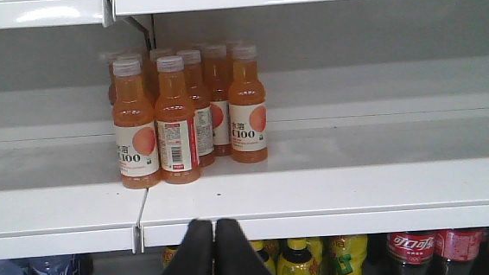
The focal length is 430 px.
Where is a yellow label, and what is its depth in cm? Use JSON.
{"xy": [347, 248], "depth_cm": 75.4}
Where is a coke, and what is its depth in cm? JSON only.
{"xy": [409, 247], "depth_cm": 75.0}
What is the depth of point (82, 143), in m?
0.89
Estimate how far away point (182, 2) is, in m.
0.47
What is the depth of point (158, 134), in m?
0.67
